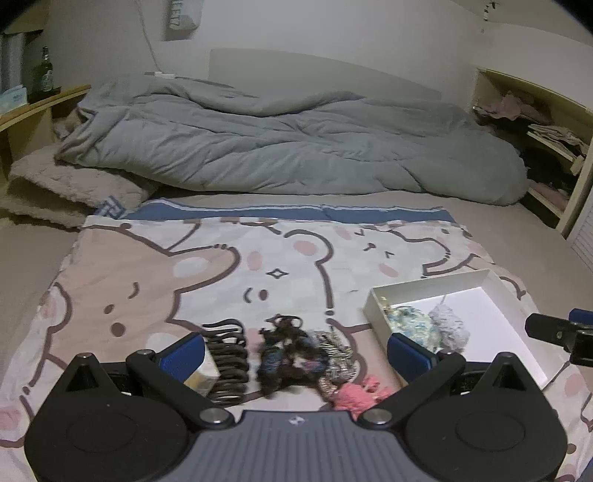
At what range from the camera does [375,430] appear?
57 millimetres

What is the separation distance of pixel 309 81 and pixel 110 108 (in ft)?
2.814

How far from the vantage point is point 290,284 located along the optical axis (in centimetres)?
46.4

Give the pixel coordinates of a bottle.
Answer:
(45,72)

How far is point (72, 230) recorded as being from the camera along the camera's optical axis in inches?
20.04

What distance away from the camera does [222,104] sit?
810 mm

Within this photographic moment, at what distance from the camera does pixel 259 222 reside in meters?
0.572

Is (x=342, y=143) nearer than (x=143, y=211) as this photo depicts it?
No

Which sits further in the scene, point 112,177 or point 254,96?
point 254,96

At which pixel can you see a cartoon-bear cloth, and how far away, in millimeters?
(148, 282), 430 millimeters

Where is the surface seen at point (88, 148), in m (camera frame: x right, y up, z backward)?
(-0.491, 0.289, -0.468)

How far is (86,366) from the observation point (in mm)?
72

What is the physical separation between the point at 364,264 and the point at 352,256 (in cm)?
2.9

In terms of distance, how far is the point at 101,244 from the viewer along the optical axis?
0.445 m

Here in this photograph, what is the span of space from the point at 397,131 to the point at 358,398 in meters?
1.038

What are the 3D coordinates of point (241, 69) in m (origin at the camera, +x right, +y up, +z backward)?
(-0.231, 0.854, -0.929)

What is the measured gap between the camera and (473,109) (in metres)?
1.165

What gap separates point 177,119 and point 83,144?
0.309 meters

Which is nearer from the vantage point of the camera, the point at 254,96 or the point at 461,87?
the point at 254,96
